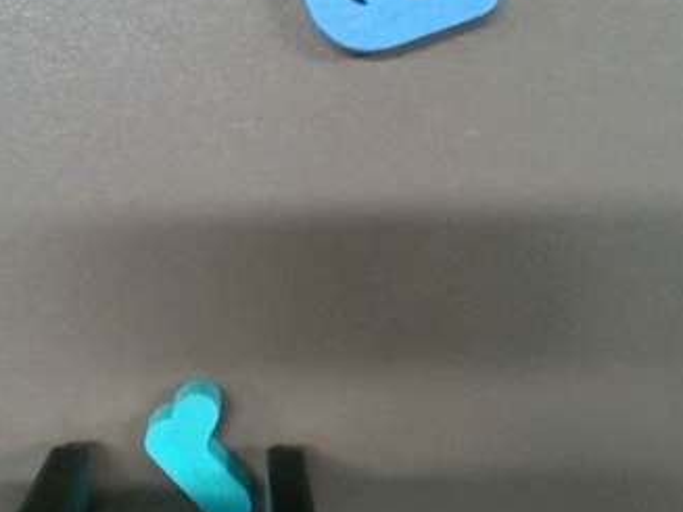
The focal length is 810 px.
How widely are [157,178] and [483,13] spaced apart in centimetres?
6.7

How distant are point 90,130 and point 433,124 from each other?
2.57 inches

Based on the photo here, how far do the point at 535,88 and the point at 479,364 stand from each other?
5.4cm

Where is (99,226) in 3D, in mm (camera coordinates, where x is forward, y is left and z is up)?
(151, 47, 6)

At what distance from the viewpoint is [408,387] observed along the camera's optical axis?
16.3 centimetres

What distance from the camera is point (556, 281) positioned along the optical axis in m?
0.163

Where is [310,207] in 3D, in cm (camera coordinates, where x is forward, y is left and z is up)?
(15.6, 0.6, 0.9)

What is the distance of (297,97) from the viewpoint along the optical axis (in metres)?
0.152

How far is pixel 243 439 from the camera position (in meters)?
0.161

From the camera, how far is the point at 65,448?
15.5cm

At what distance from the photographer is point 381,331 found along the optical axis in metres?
0.161

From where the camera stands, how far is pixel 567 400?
16.7 centimetres

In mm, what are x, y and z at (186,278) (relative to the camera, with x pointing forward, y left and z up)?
(155, 30, -4)

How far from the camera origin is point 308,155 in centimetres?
15.4

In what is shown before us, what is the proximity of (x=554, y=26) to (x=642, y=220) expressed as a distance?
0.135 ft

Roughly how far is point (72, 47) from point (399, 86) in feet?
0.205

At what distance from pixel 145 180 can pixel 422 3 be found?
0.061m

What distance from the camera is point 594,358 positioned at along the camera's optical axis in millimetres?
167
